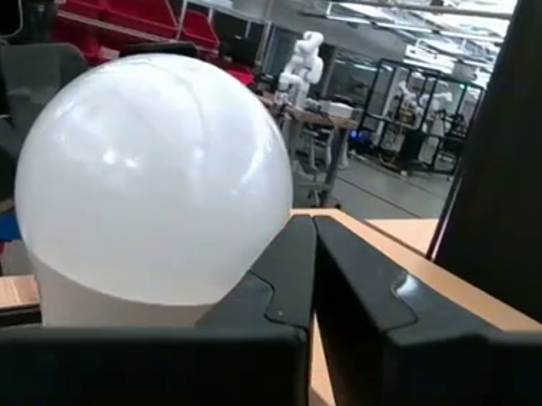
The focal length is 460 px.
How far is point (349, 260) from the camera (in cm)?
7.8
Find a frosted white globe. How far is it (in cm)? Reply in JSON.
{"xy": [153, 182], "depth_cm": 9.7}
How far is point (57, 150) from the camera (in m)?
0.099
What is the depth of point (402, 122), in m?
6.193
